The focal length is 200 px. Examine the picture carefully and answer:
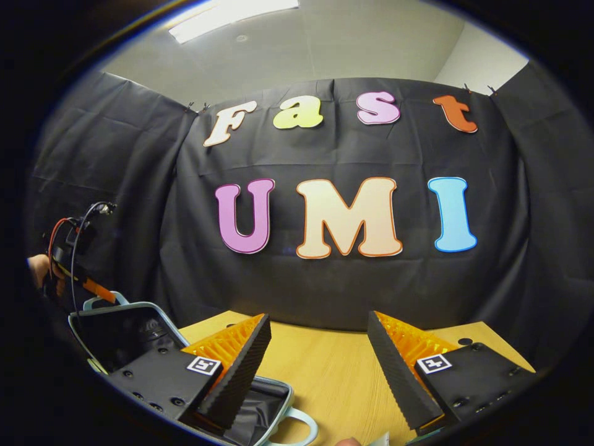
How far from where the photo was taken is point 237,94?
1.031 meters

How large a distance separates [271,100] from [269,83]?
0.283 metres

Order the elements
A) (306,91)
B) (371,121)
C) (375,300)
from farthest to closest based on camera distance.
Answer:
(306,91), (371,121), (375,300)

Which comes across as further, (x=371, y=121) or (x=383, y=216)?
(x=371, y=121)

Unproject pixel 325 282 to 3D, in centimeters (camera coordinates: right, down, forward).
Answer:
(9.5, 23.6, 66.2)

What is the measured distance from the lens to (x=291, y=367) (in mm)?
430

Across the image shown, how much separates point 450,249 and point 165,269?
1.299 meters

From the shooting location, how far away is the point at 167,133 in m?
0.869

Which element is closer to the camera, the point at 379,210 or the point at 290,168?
the point at 379,210

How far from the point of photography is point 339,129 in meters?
0.747

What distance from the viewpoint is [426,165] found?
1.999ft

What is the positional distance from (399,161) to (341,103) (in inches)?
17.05

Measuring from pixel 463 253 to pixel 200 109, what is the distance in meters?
1.772

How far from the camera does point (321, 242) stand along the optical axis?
2.207 ft

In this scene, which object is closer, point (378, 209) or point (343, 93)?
point (378, 209)

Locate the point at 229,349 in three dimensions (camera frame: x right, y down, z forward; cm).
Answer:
(-4.4, 8.5, 9.2)

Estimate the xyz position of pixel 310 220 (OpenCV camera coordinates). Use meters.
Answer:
(0.046, -0.011, 0.694)

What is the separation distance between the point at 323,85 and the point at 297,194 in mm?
720

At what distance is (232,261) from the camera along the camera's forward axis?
2.537ft

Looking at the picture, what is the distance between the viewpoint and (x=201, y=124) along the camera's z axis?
98.7cm

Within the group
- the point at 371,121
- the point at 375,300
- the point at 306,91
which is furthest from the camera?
the point at 306,91

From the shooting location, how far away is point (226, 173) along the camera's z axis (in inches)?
32.71

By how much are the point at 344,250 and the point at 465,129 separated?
82.4cm
